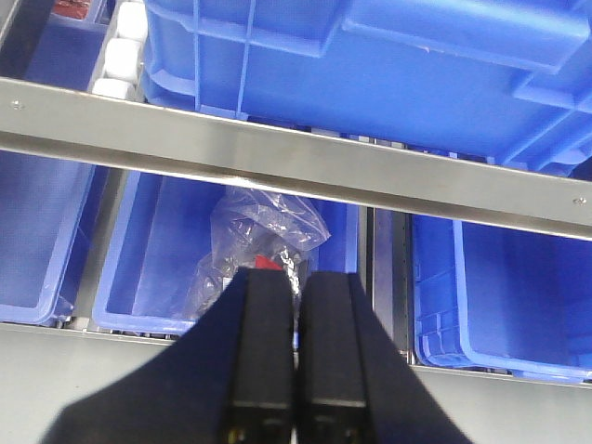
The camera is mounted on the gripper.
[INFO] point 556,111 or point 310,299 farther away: point 556,111
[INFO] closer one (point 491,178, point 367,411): point 367,411
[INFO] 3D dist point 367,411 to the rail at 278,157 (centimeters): 23.5
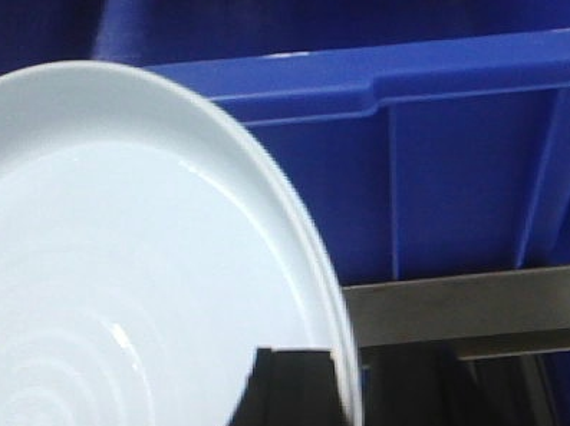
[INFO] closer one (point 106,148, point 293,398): point 293,398
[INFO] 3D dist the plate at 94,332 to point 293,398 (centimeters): 6.9
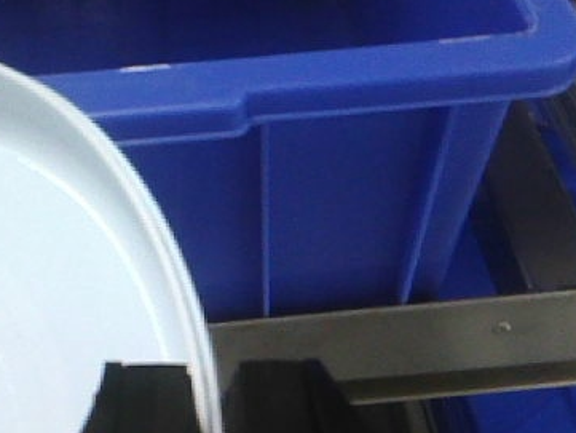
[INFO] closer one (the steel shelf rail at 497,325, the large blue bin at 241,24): steel shelf rail
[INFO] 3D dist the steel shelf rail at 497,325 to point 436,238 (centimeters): 7.6
